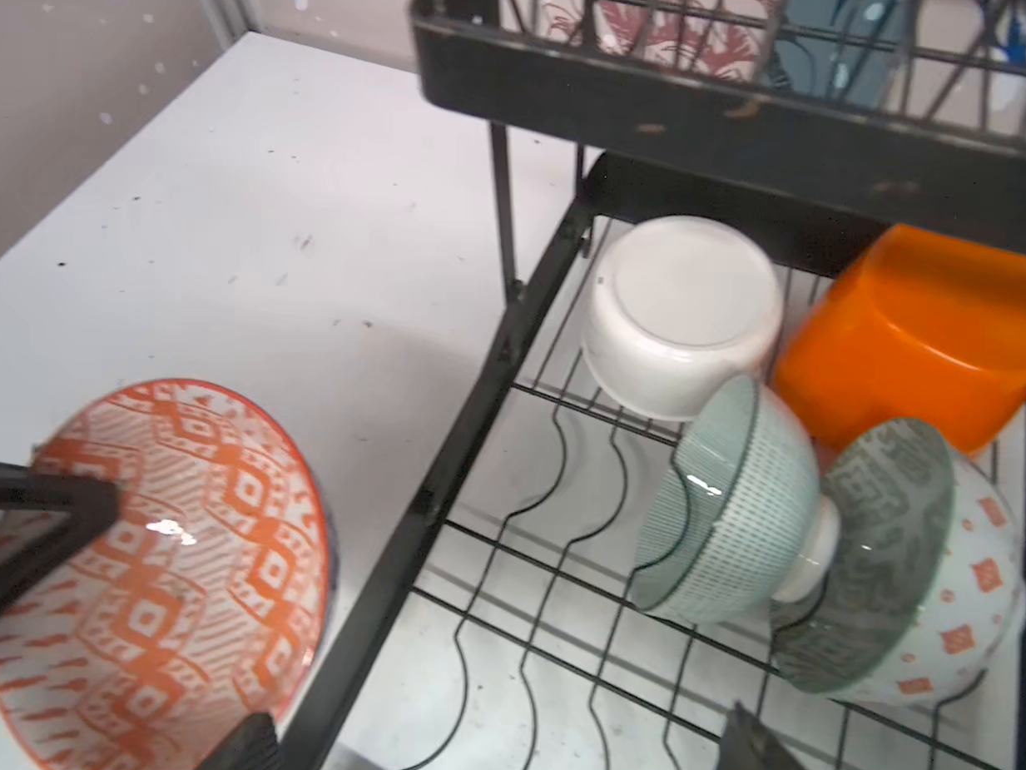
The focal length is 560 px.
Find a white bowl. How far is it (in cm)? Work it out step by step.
Position in the image: (686, 298)
Edges: (658, 418), (707, 220)
Size in the image = √((707 - 658)² + (418 - 220)²) = 204 px
True size ≈ 10.9 cm
Distance = focal length × true size / size in the image = 560 × 10.9 / 204 = 29.9 cm
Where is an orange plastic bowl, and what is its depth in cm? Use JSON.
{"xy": [936, 333], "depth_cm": 24.9}
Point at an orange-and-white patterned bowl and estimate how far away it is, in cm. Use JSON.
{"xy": [165, 635], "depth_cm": 20.6}
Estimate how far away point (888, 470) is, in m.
0.244
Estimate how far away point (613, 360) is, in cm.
30.4
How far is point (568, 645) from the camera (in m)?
0.292
